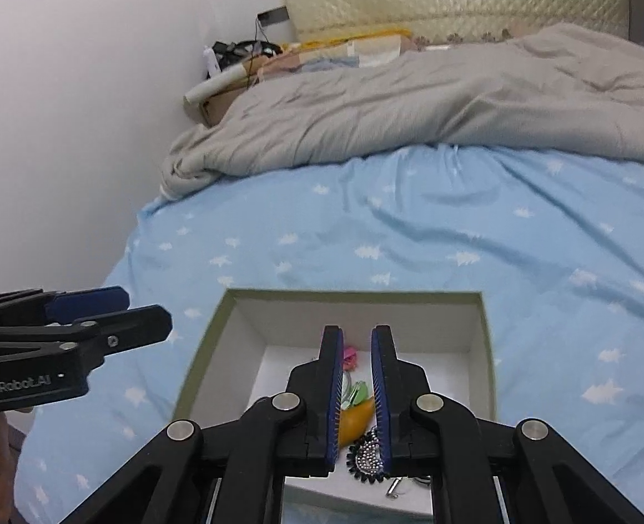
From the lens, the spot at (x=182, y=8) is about 1228mm away.
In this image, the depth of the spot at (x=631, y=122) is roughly 440mm.
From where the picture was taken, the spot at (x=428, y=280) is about 408mm away.
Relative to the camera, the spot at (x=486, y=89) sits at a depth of 545mm.
